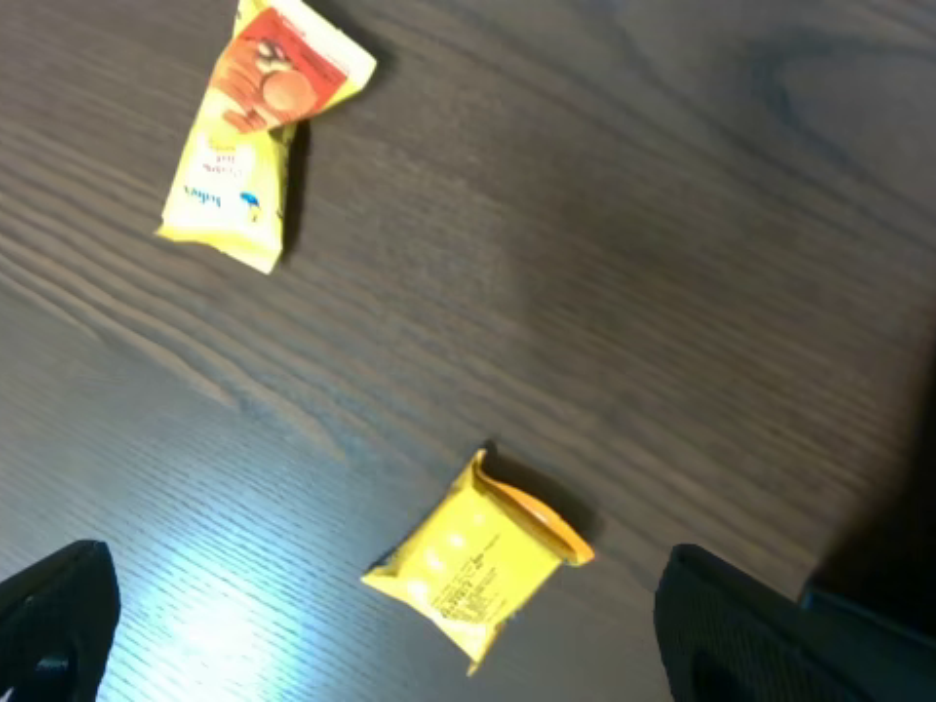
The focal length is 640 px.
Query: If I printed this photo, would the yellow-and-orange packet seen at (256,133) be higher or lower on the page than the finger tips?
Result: higher
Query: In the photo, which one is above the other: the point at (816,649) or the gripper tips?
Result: the gripper tips
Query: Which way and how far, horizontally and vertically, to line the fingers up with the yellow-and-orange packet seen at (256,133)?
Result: left by 5.4 cm; up by 3.6 cm
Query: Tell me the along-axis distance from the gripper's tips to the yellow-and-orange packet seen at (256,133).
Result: 21.9 cm
